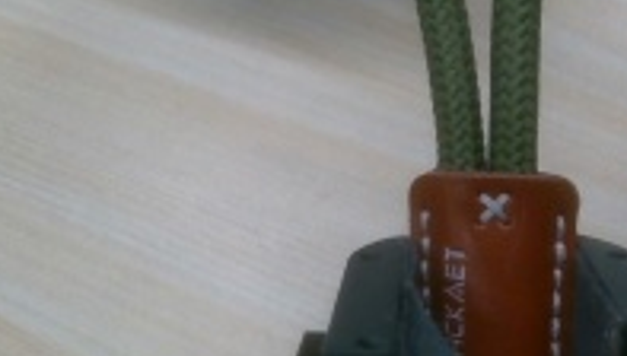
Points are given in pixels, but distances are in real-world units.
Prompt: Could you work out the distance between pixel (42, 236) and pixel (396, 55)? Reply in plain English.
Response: roughly 10.9 cm

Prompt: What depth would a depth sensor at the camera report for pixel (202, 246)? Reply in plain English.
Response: Around 18.5 cm.

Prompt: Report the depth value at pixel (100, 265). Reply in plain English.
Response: 19.0 cm from the camera.

